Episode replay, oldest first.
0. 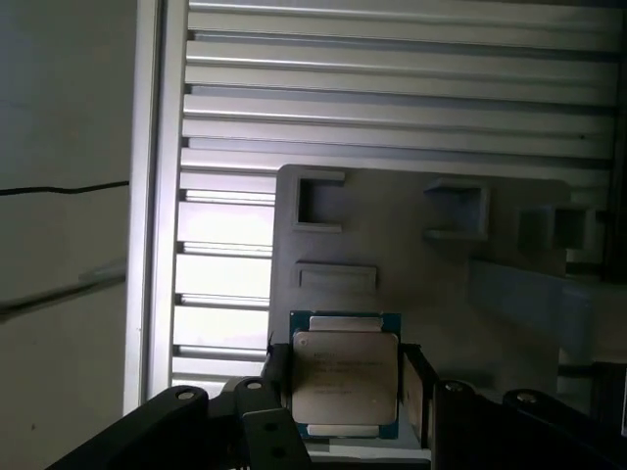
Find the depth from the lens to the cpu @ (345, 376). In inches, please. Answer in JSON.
{"answer_in": 6.1}
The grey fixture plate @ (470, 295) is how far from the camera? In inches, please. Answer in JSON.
{"answer_in": 10.9}
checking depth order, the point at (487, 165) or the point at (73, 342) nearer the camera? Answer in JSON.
{"answer": "point at (487, 165)"}
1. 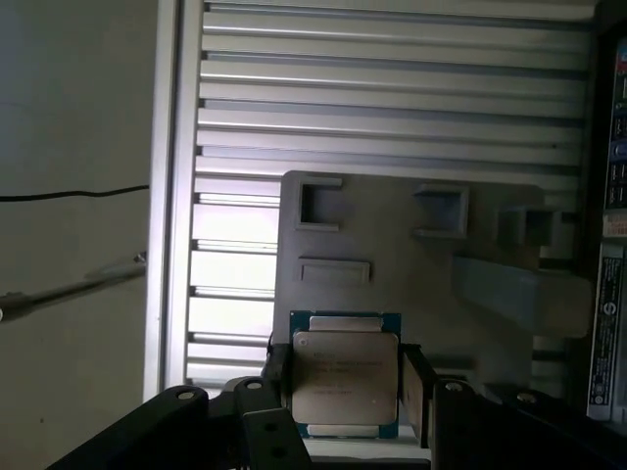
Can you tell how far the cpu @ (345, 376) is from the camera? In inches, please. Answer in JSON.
{"answer_in": 6.1}
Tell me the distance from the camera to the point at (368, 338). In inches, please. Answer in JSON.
{"answer_in": 6.1}
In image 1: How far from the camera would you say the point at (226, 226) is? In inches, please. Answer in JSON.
{"answer_in": 12.8}
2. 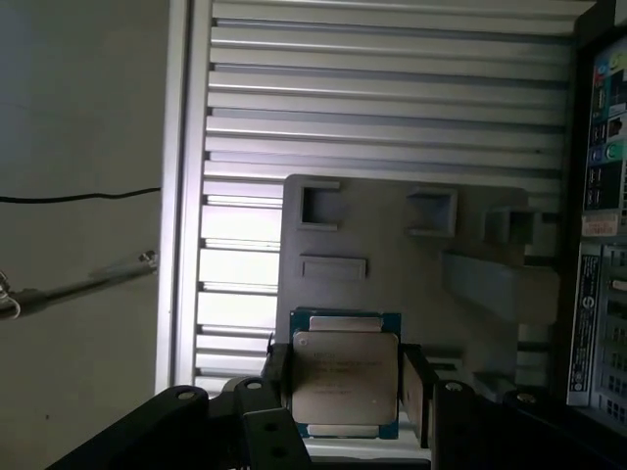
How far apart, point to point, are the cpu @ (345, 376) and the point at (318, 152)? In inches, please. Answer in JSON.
{"answer_in": 9.2}
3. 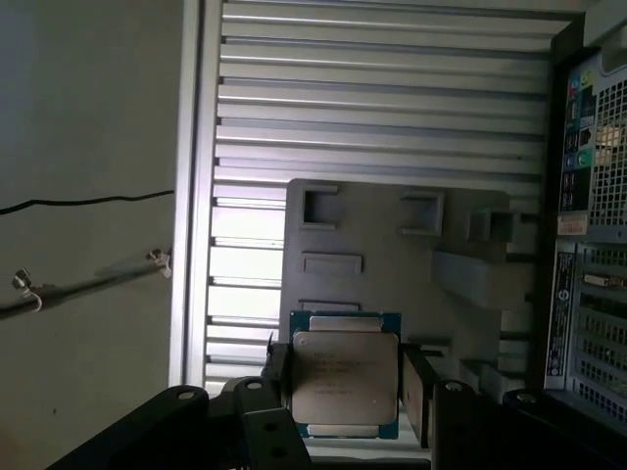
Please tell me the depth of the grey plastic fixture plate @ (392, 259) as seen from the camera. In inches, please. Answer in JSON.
{"answer_in": 14.8}
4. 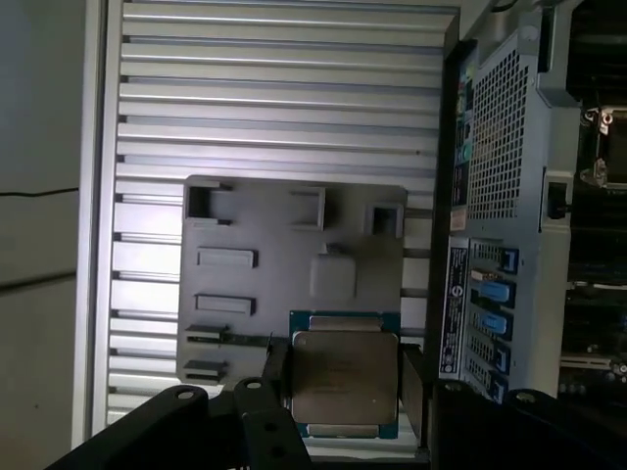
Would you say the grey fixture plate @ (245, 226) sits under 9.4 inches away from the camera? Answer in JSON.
{"answer": false}
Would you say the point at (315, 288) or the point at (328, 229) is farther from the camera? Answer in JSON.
{"answer": "point at (328, 229)"}
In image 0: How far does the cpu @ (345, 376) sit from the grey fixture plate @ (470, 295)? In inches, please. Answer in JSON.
{"answer_in": 6.2}
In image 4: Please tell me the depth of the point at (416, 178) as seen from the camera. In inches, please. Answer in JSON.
{"answer_in": 14.9}
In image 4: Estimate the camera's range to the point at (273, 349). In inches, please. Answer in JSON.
{"answer_in": 5.9}
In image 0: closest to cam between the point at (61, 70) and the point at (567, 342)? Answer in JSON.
{"answer": "point at (567, 342)"}
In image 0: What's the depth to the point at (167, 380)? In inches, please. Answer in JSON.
{"answer_in": 11.6}
